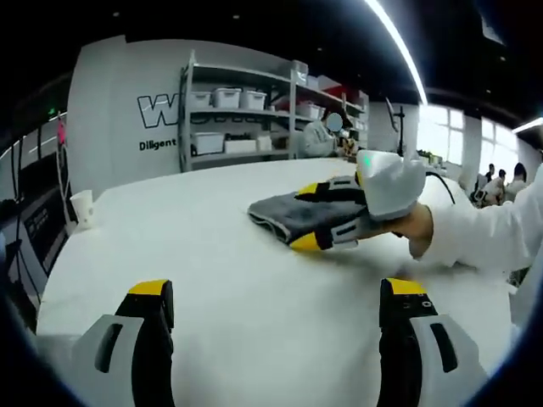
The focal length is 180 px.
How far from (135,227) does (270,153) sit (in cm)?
235.8

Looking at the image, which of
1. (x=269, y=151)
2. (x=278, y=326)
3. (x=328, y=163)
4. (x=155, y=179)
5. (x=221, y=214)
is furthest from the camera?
(x=269, y=151)

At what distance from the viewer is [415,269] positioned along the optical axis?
19.3 centimetres

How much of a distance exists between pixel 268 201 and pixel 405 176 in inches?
11.30

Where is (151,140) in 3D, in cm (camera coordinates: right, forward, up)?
(-162.0, 185.0, 82.8)

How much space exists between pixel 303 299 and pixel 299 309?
0.60 inches

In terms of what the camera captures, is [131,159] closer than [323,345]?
No

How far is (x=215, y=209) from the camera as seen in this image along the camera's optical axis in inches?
15.64

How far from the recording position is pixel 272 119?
9.635 feet

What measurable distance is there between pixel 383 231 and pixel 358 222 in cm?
3.9

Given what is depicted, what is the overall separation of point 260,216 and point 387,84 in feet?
18.73

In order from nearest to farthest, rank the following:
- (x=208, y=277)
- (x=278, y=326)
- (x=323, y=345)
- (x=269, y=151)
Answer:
(x=323, y=345), (x=278, y=326), (x=208, y=277), (x=269, y=151)

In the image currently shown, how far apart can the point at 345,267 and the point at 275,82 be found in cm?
288.0

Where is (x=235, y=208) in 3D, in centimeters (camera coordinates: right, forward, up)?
(-9.1, 40.8, -1.1)

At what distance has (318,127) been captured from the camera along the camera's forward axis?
157.9 cm

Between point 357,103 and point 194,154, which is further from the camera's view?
point 357,103

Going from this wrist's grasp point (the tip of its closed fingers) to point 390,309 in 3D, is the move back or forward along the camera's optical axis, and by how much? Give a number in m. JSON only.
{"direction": "back", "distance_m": 0.056}

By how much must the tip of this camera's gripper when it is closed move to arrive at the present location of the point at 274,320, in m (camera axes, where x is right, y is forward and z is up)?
(0.002, 0.022, -0.062)

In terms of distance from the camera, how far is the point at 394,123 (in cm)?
158.0

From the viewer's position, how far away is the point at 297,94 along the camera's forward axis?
2.92m

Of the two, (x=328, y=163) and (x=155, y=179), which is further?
(x=328, y=163)

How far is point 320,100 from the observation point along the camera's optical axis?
3.26 meters

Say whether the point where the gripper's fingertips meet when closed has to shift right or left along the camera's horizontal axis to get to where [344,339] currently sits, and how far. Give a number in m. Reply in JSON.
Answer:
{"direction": "right", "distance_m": 0.065}

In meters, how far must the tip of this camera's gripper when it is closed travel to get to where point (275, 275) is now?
0.09

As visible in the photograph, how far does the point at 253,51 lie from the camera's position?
2272mm

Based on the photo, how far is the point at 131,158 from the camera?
68.06 inches

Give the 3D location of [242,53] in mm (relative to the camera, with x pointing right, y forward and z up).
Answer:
(-545, 2186, 2484)
